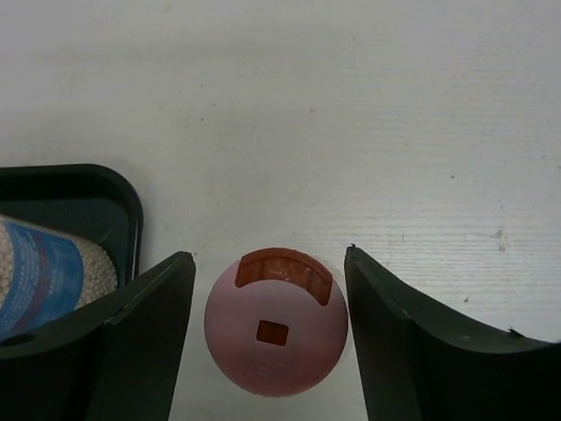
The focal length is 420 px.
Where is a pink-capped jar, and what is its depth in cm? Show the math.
Location: (276, 315)
Edges: (276, 249), (276, 396)
Apparent size = 396 - 249 = 147 px
True size ≈ 4.6 cm
Depth = focal length * true size / apparent size = 420 * 4.6 / 147 = 13.1 cm
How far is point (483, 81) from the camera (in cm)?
25.7
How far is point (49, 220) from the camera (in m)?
0.265
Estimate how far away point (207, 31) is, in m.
0.287
